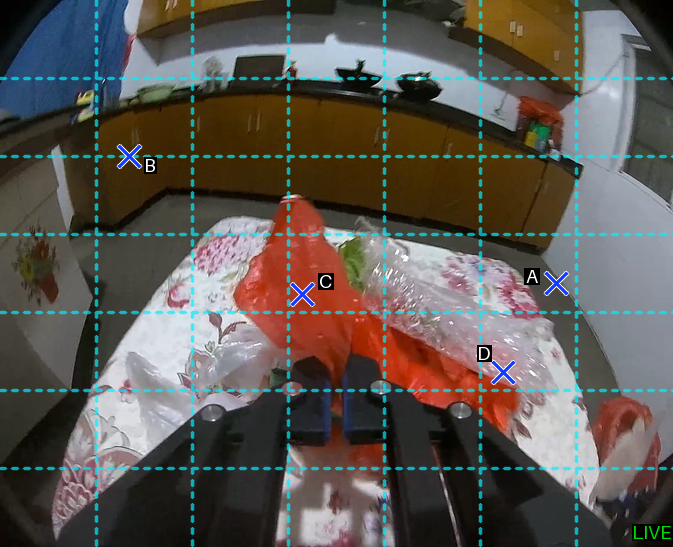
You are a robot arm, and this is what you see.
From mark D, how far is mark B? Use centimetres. 188.4cm
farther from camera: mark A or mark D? mark A
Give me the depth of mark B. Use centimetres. 110.0cm
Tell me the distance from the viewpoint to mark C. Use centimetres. 9.8cm
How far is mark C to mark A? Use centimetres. 208.1cm
